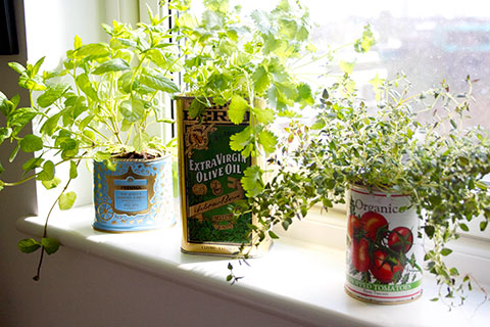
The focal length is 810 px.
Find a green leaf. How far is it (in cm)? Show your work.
Pixel: (159, 83)
Edge pixels: (141, 77), (179, 90)
Apparent size = sqrt((179 - 141)^2 + (90 - 77)^2) = 40 px
Actual size: about 4.1 cm
Distance = focal length * actual size / apparent size = 810 * 4.1 / 40 = 83.0 cm
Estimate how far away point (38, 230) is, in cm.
100.4
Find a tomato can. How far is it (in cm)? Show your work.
Pixel: (382, 247)
Edge pixels: (375, 190), (390, 304)
Apparent size = sqrt((390 - 375)^2 + (304 - 190)^2) = 115 px
Actual size: about 10.7 cm
Distance = focal length * actual size / apparent size = 810 * 10.7 / 115 = 75.4 cm
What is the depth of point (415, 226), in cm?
76.0
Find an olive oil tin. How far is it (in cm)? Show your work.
Pixel: (211, 183)
Edge pixels: (191, 97), (219, 254)
Apparent size = sqrt((219 - 191)^2 + (254 - 97)^2) = 159 px
Actual size: about 17.0 cm
Distance = focal length * actual size / apparent size = 810 * 17.0 / 159 = 86.6 cm
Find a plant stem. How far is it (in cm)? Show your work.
Pixel: (46, 226)
Edge pixels: (33, 278), (86, 152)
Apparent size = sqrt((86 - 33)^2 + (278 - 152)^2) = 137 px
Actual size: about 16.5 cm
Distance = focal length * actual size / apparent size = 810 * 16.5 / 137 = 97.6 cm
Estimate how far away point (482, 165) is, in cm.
68.4
